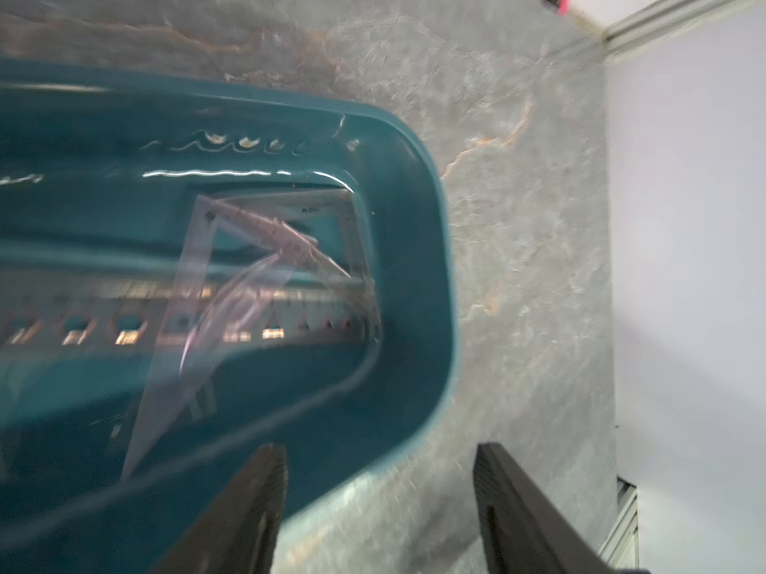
Is the triangle at <254, 247> less than 0.055m from the gripper's fingertips? Return a boolean.
Answer: False
Is the long strip at <125, 330> less than 0.074m from the gripper's fingertips? Return a boolean.
Answer: False
